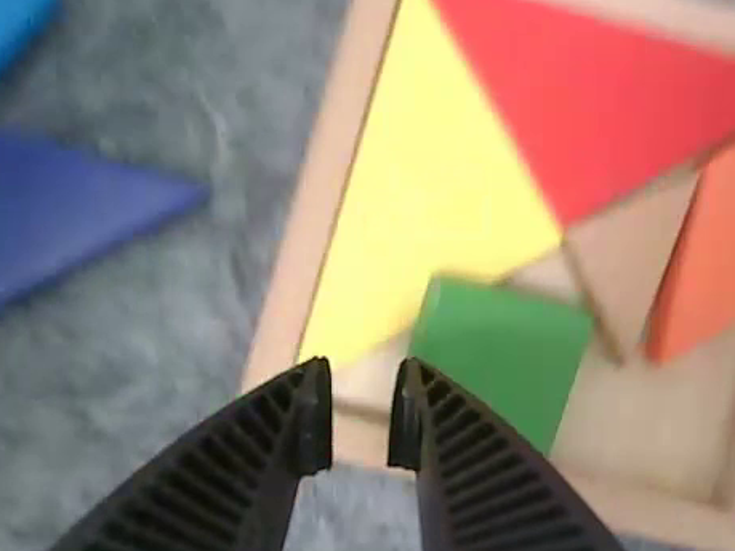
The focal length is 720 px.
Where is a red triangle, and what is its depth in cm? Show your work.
Location: (607, 104)
Edge pixels: (561, 222), (618, 25)
Apparent size = sqrt((618 - 561)^2 + (222 - 25)^2) = 205 px
Real size ≈ 4.8 cm
Distance from the camera = focal length * real size / apparent size = 720 * 4.8 / 205 = 16.9 cm
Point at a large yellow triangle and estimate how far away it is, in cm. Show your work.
Location: (444, 197)
Edge pixels: (353, 167), (556, 225)
Apparent size = sqrt((556 - 353)^2 + (225 - 167)^2) = 211 px
Real size ≈ 4.9 cm
Distance from the camera = focal length * real size / apparent size = 720 * 4.9 / 211 = 16.7 cm
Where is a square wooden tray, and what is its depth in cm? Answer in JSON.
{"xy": [678, 465], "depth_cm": 17.1}
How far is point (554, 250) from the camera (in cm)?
17.2
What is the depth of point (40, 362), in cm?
16.6
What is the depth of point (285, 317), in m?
0.166
